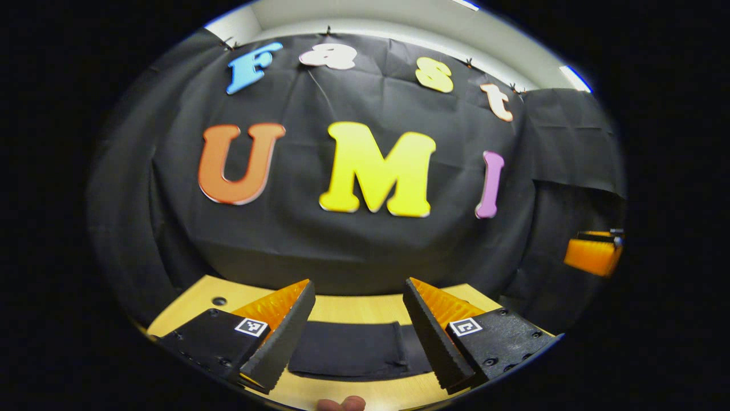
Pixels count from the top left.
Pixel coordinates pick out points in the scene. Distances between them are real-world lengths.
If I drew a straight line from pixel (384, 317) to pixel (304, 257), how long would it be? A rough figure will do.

They're about 12 inches apart.

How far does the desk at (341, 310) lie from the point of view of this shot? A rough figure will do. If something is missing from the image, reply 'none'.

Looks like 18 inches.

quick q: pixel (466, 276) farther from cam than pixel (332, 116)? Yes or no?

yes

